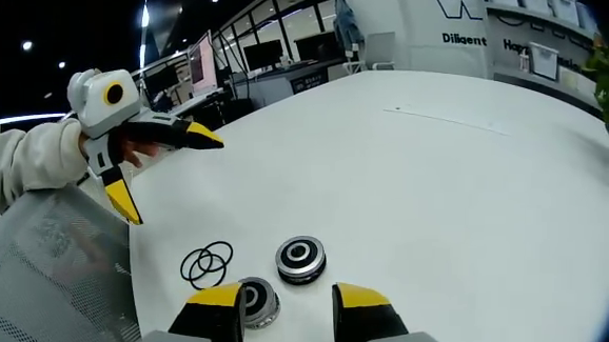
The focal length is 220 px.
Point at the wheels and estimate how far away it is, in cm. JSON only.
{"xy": [301, 260], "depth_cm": 17.1}
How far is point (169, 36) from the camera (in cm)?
65.5
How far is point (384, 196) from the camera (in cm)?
23.2
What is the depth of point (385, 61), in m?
1.92
